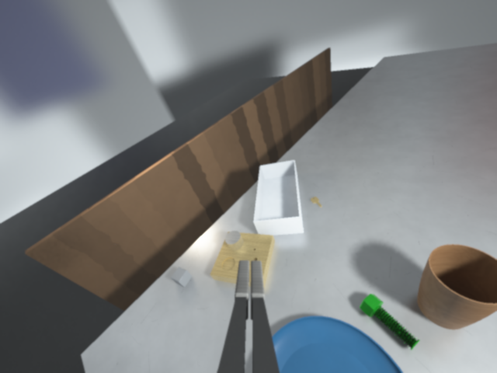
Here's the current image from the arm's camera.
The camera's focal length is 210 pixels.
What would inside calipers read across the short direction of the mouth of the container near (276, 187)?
10.6 centimetres.

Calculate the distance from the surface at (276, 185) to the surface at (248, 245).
24.1 centimetres.

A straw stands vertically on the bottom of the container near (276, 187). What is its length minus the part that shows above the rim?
5.5 centimetres.

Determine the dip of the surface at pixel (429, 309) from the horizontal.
84 deg.

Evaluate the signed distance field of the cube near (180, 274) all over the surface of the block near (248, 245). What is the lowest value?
6.1 centimetres.

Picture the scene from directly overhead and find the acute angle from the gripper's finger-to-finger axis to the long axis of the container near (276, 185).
85 deg.

